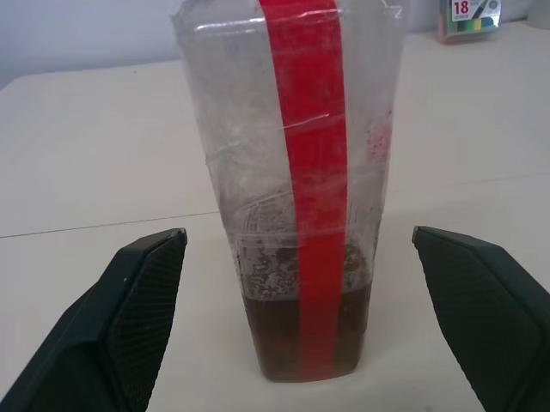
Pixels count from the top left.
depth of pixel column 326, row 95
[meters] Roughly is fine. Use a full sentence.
The estimated depth of pixel column 326, row 95 from the camera is 0.07 m.
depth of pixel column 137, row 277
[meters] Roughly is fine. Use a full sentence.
The estimated depth of pixel column 137, row 277 from the camera is 0.07 m.
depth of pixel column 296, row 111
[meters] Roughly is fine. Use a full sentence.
The estimated depth of pixel column 296, row 111 from the camera is 0.07 m.
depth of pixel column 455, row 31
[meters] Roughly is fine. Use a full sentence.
The estimated depth of pixel column 455, row 31 from the camera is 0.45 m.
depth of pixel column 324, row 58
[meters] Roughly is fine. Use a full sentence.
The estimated depth of pixel column 324, row 58 from the camera is 0.07 m.
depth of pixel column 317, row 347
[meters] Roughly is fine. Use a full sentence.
The estimated depth of pixel column 317, row 347 from the camera is 0.12 m.
